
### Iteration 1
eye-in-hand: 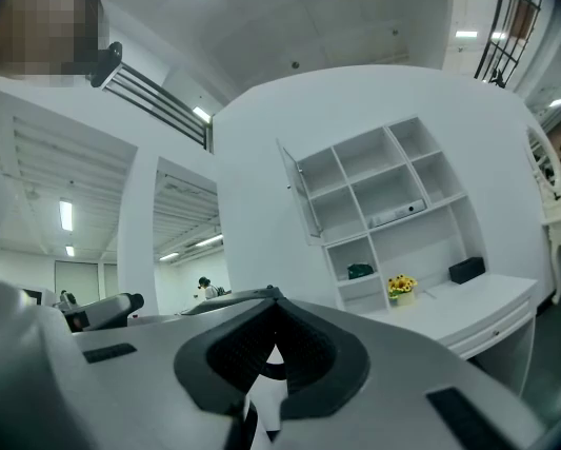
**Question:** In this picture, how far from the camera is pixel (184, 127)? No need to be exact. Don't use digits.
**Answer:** one hundred eighty-four centimetres

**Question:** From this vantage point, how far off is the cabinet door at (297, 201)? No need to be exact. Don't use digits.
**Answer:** seventy-eight centimetres

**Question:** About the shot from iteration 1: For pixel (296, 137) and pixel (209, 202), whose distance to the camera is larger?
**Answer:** pixel (209, 202)


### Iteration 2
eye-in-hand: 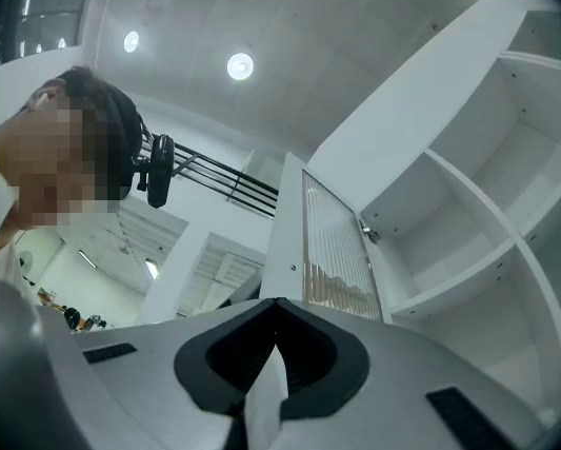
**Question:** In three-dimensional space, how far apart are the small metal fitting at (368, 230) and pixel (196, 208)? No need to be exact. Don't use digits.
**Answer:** one hundred forty-five centimetres

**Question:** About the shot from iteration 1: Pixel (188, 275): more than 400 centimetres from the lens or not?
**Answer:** yep

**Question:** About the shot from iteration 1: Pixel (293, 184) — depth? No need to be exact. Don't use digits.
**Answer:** eighty-one centimetres

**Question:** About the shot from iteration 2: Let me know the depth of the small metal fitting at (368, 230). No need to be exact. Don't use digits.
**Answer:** forty-one centimetres

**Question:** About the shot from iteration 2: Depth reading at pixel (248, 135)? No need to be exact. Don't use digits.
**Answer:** three hundred twelve centimetres

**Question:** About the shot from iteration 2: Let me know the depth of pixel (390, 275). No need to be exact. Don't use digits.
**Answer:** thirty-six centimetres

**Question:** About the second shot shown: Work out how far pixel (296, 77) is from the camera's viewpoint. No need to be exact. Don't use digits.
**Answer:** two hundred ninety-one centimetres

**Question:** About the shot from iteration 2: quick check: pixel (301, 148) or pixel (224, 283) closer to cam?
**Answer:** pixel (224, 283)

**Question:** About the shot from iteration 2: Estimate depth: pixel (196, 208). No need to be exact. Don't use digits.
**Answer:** one hundred forty centimetres

